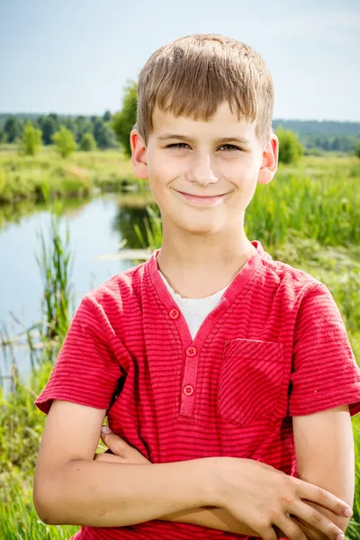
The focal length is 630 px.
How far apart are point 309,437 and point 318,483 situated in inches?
3.0

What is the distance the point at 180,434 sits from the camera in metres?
1.15

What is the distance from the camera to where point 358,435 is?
6.04 ft

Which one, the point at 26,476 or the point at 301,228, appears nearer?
the point at 26,476

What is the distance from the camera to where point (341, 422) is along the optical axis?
1.10 m

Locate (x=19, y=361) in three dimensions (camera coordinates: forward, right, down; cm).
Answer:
(468, -119, 68)

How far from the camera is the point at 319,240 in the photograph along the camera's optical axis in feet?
17.7

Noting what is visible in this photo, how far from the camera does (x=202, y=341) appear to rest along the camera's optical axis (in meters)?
1.15

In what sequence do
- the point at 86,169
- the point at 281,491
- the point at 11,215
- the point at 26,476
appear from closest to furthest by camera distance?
the point at 281,491 → the point at 26,476 → the point at 11,215 → the point at 86,169

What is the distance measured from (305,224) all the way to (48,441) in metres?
4.52

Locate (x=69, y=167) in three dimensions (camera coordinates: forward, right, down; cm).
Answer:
(3994, -696, -645)

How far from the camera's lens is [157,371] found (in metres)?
1.17

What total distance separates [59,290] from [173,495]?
10.5 ft

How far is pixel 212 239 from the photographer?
1.24 m

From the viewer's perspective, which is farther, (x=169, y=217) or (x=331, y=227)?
(x=331, y=227)

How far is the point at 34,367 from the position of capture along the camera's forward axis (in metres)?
3.76

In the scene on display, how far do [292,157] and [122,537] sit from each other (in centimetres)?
5300

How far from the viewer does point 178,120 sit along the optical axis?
46.1 inches

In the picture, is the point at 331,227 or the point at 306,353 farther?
the point at 331,227

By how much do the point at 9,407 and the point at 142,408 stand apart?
239cm

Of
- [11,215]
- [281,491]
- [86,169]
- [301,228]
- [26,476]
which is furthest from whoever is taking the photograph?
[86,169]

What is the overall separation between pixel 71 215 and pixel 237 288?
61.0 ft

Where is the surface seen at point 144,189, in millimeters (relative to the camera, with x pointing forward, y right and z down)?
(3674, -207, -468)
